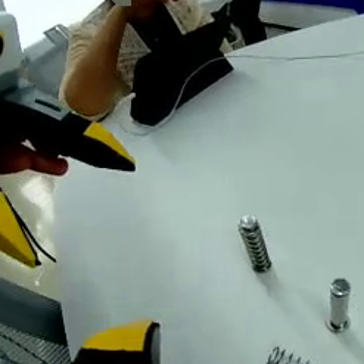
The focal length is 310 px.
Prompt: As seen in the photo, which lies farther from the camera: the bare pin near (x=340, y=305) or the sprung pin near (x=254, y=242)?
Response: The sprung pin.

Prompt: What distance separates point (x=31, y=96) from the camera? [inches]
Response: 9.1 inches.

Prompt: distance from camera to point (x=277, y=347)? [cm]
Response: 19.0 centimeters.

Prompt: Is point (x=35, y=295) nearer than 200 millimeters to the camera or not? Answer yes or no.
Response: No.

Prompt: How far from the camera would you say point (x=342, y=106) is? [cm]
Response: 38.6 centimeters.

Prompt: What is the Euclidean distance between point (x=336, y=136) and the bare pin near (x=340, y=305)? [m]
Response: 0.247 meters.

